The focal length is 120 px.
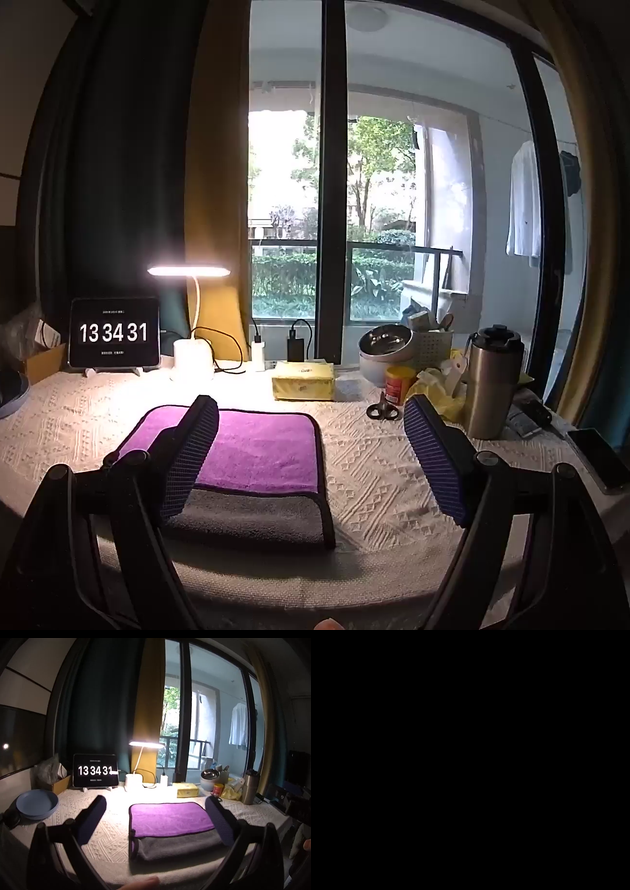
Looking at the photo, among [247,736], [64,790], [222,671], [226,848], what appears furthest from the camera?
[222,671]

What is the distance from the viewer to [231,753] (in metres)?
2.236

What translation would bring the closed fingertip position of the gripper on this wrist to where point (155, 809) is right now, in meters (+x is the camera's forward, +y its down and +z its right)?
(0.302, 0.144, 0.003)

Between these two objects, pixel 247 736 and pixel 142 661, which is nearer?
pixel 142 661

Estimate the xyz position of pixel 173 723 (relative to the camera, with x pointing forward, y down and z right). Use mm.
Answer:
(2381, -833, 404)

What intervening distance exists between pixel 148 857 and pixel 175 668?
9.191 feet

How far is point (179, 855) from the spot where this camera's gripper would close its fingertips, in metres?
0.193

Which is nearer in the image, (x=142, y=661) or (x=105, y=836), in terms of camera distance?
(x=105, y=836)

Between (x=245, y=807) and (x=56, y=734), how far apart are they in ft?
3.392

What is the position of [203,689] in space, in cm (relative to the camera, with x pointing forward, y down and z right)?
(210.8, -163.2, 110.1)

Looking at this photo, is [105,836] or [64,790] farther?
[64,790]

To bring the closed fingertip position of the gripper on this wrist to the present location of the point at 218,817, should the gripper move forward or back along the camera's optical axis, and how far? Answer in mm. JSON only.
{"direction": "back", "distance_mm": 53}

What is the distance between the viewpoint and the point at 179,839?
0.272 meters

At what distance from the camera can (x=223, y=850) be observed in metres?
0.211

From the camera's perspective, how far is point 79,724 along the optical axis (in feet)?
1.800

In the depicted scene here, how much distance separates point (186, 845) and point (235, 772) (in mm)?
2588

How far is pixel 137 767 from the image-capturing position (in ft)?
2.147

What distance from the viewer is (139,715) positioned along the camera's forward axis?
1.893ft

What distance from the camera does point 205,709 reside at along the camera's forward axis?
2282 millimetres

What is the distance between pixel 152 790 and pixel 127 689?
1.837ft

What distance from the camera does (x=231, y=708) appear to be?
2024 mm

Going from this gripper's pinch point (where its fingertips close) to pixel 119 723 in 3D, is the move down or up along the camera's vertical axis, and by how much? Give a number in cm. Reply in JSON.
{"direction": "up", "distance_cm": 24.3}

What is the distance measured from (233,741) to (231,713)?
2.634 feet

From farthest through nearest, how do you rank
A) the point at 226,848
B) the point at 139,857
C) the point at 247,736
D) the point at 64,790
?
the point at 247,736 → the point at 64,790 → the point at 226,848 → the point at 139,857

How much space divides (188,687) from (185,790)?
726 millimetres

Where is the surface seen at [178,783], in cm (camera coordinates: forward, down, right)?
(62.1, 11.0, 13.0)

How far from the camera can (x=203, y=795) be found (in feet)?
1.925
